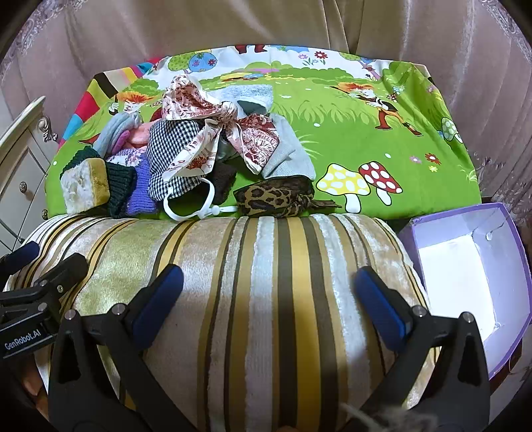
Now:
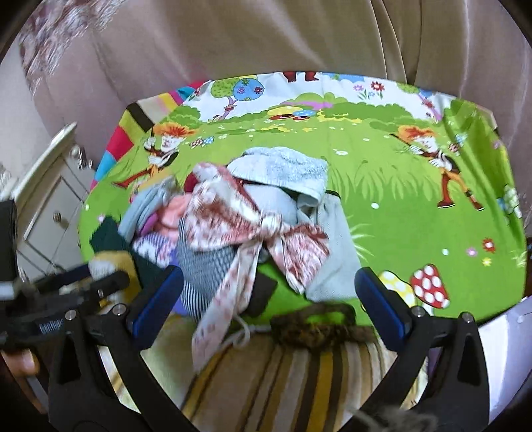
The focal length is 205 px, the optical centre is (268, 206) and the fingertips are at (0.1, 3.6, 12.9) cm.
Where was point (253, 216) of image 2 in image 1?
[216, 101]
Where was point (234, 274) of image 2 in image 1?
[201, 138]
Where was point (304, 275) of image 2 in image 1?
[259, 156]
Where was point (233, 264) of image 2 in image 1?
[199, 133]
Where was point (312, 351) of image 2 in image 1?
[277, 216]
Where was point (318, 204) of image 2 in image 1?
[266, 112]
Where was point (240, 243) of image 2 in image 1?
[205, 120]
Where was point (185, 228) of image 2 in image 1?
[161, 107]
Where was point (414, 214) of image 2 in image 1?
[354, 131]
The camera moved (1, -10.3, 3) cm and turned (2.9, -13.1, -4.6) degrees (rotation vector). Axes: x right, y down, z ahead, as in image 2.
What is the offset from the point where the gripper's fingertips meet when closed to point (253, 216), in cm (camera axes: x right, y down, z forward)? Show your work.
Match in image 1: (216, 101)
Lens distortion: too large to triangulate
Depth by eye ≈ 15.7 cm
Right of the camera = (x - centre x) · depth / focal length = (253 - 268) · 15.7 / 205 = -1.1 cm
Down from the camera = (y - centre y) · depth / focal length = (216 - 206) · 15.7 / 205 = 0.8 cm
From the fingertips = (right, down, depth) - fingertips = (-1.1, 0.8, 15.7) - (0.1, 3.6, 12.9) = (-1.2, -2.8, 2.8) cm
Between the fingers? no
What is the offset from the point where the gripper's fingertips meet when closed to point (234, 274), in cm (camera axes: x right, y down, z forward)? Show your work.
Match in image 1: (201, 138)
Lens distortion: too large to triangulate
Depth by eye ≈ 14.3 cm
Right of the camera ≈ -2.5 cm
Down from the camera ≈ 5.0 cm
From the fingertips = (right, down, depth) - fingertips = (-2.5, 5.0, 14.3) - (0.1, 3.6, 12.9) = (-2.6, 1.4, 1.4) cm
Between the fingers? maybe
